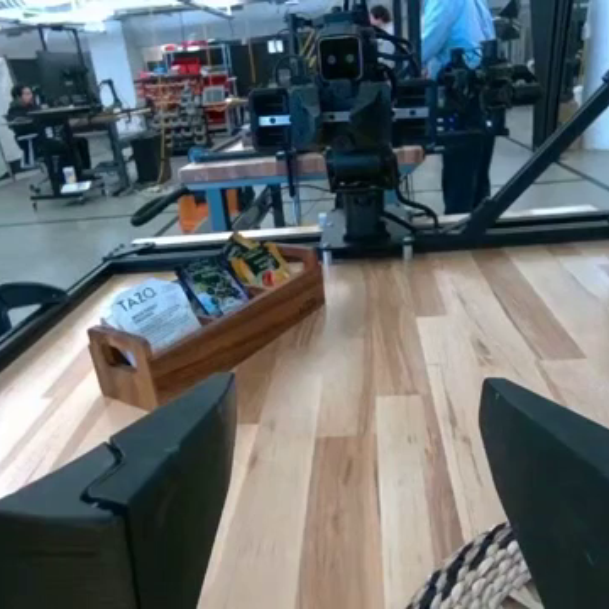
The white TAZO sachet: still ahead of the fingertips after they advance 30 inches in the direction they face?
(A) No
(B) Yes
A
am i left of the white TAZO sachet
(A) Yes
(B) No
B
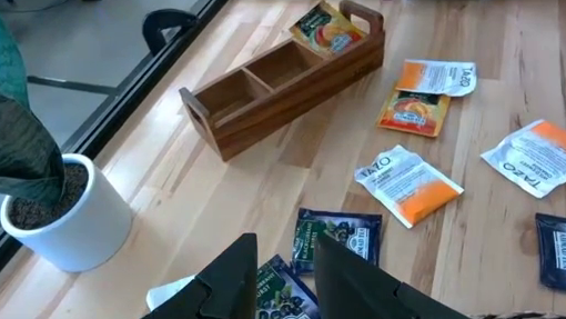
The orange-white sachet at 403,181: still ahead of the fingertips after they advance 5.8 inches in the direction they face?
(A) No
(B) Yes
B
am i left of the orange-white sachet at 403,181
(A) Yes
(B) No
A
